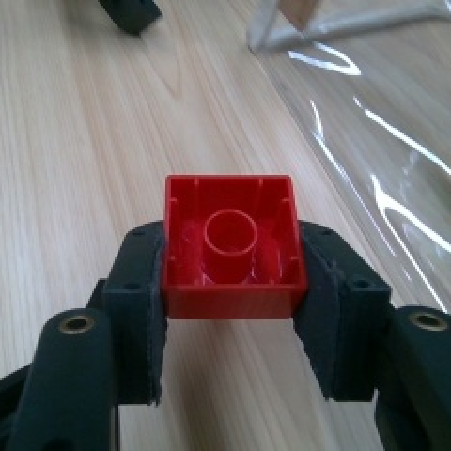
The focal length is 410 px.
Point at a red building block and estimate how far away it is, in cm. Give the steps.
Pixel: (232, 262)
Edge pixels: (233, 177), (233, 318)
Size in the image = 318 − 177 = 141 px
Physical size ≈ 3.3 cm
Distance = focal length × physical size ÷ size in the image = 410 × 3.3 ÷ 141 = 9.6 cm
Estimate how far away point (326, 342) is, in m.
0.076
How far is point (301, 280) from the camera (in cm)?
8.4
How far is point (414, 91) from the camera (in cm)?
19.0
